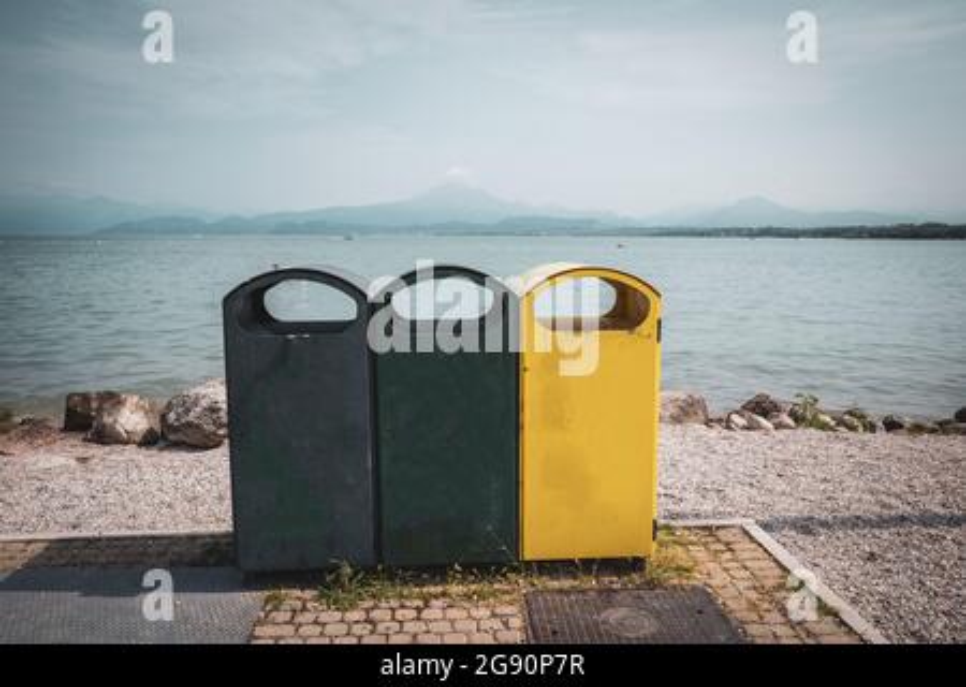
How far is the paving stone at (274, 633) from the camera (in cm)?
399.4
